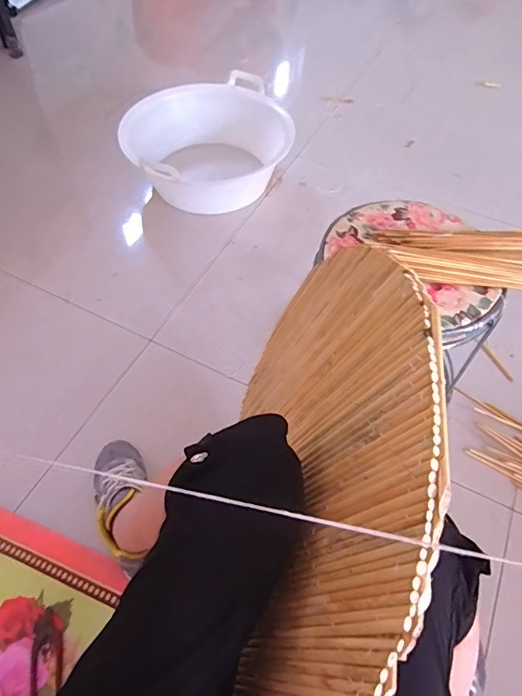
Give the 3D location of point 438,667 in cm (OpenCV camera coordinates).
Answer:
(14.4, 25.9, 35.6)

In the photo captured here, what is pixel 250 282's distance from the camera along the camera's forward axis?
109.3 cm

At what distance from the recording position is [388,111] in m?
1.537

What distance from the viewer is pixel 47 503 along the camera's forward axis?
81.5cm

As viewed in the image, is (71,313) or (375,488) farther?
(71,313)

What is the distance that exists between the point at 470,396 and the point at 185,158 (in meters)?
1.045

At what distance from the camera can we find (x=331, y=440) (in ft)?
1.478

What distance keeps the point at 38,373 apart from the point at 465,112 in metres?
1.586

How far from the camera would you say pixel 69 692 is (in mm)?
381

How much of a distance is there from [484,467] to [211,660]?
66.6cm

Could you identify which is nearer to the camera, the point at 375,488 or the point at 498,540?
the point at 375,488

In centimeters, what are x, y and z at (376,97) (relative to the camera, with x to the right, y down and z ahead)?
(41.1, -89.4, 157.1)

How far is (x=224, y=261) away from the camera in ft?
3.665

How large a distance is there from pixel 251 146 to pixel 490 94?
36.59 inches

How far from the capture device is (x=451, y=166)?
1385mm

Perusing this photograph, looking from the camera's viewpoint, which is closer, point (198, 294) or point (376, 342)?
point (376, 342)

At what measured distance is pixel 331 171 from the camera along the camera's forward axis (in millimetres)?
1363

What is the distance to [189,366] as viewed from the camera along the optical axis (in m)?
0.953

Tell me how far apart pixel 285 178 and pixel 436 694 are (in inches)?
49.41

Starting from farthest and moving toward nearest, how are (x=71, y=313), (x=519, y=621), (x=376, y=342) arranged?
(x=71, y=313) > (x=519, y=621) > (x=376, y=342)

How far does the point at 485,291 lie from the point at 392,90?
1275 mm

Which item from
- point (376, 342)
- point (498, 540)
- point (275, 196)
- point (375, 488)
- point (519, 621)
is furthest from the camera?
point (275, 196)

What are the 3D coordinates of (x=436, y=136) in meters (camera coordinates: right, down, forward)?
(0.583, -0.703, 1.461)
